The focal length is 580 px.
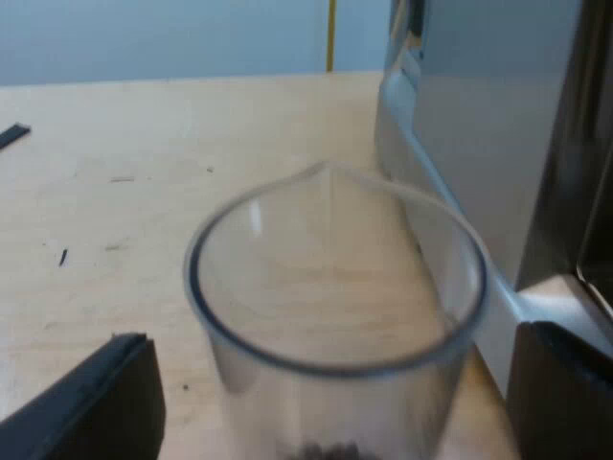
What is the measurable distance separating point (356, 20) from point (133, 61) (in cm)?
33.6

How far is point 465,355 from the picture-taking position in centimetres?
22.9

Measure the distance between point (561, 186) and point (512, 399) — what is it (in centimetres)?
7.7

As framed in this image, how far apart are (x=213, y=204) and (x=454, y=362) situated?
0.15 meters

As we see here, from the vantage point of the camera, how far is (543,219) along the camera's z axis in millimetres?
174

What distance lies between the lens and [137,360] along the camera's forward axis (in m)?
0.11

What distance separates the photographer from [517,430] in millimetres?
115

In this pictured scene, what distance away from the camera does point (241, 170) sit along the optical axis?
0.34m

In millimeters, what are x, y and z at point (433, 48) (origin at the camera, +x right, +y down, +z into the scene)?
(49, -81, 241)

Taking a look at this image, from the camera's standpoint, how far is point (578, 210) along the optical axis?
173 millimetres

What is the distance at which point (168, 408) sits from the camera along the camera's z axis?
211mm

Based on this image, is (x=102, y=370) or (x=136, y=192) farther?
(x=136, y=192)

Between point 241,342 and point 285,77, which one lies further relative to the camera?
point 285,77

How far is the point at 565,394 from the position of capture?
95mm

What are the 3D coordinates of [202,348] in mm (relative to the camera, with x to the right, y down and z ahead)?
(-45, 42, 234)

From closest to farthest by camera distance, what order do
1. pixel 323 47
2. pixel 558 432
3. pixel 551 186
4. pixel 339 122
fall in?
pixel 558 432 → pixel 551 186 → pixel 339 122 → pixel 323 47

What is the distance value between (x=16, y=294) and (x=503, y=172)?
20.9 centimetres

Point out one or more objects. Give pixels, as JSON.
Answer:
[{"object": "clear measuring glass", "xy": [335, 278]}]
